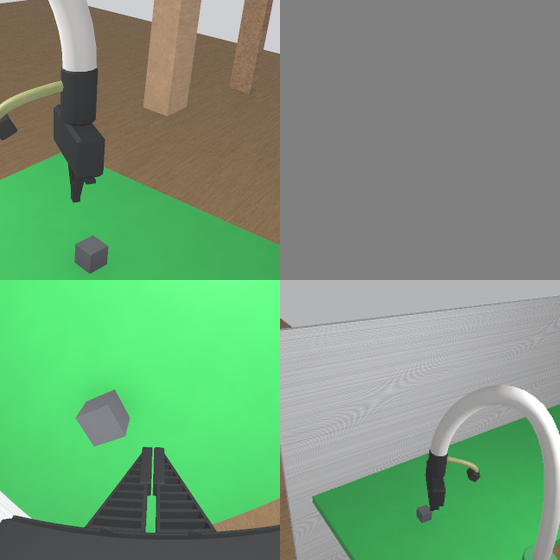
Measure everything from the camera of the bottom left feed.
> how far is the hand from the cube at (x=103, y=418) at the finger tips
Measure in m. Just the number.
0.064
